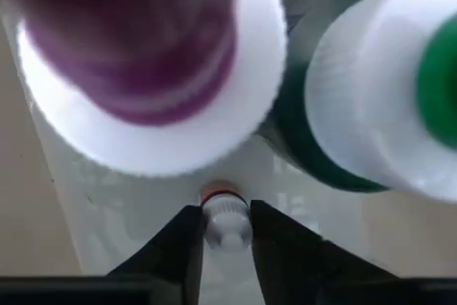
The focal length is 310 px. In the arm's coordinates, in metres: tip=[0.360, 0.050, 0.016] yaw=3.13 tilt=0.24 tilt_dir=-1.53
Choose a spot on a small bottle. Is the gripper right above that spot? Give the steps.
Small bottle: pixel (223, 215)
Where the gripper would land: (228, 214)
Error right in the image ≈ -0.002 m
Error up in the image ≈ 0.004 m
Image right, in the arm's axes = (cos(yaw), sin(yaw)) = (cos(3.13), sin(3.13)) = (-1.000, 0.012)
Image up, in the arm's axes = (-sin(yaw), cos(yaw)) = (-0.012, -1.000)
Move = error right · image right + error up · image up = -0.002 · (-1.000, 0.012) + 0.004 · (-0.012, -1.000) = (0.002, -0.004) m
New position = tip + move = (0.360, 0.050) + (0.002, -0.004) = (0.362, 0.046) m
Length of the move = √(0.002² + (-0.004)²) = 0.004 m
Lined up (within 0.02 m)? 0.004 < 0.02, so yes
